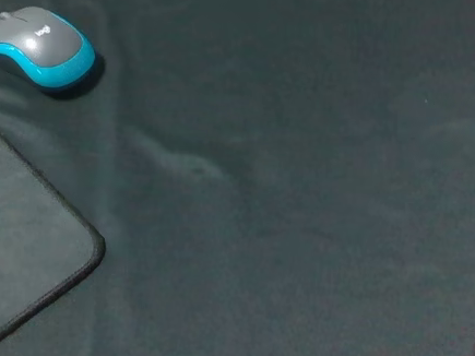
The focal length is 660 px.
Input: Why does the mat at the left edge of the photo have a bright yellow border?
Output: The border of the mat is not bright yellow; it is dark, close to black.
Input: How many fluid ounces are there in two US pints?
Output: Two US pints contain 32 US fluid ounces.
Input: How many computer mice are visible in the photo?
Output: One mouse.
Input: Moving forward 300 millimeters along where it's aimed, does the hand stay short of the mouse at <37, 49>? Return JSON.
Output: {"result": true}
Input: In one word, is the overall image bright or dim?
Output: Dim
Input: Is the target, the mouse at <37, 49>, left or right of where the fingers are? Return JSON.
Output: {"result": "left"}
